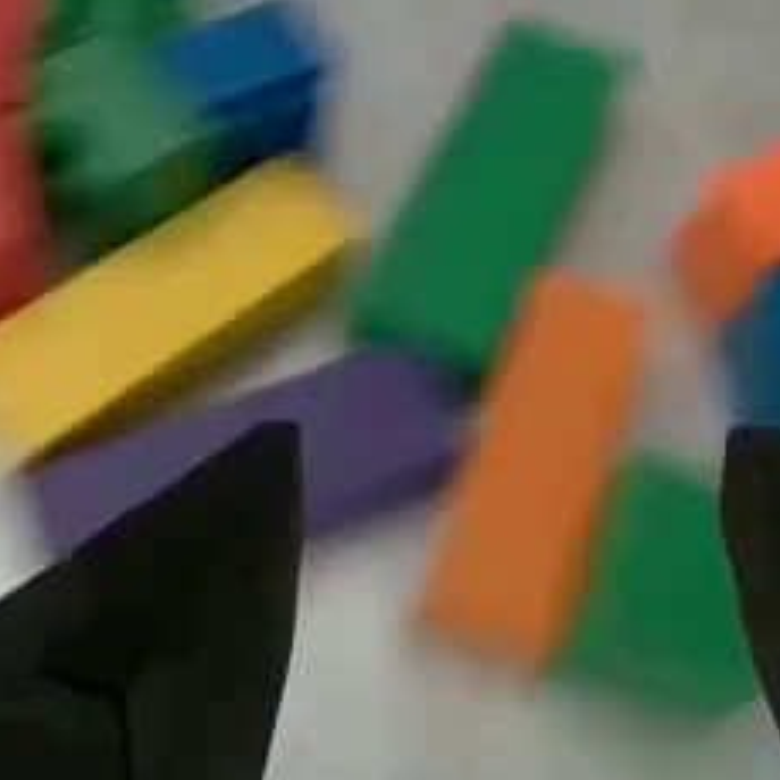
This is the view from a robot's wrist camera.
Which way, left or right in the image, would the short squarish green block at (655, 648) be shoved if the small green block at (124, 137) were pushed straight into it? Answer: Right
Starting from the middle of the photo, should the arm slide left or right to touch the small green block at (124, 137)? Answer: Left
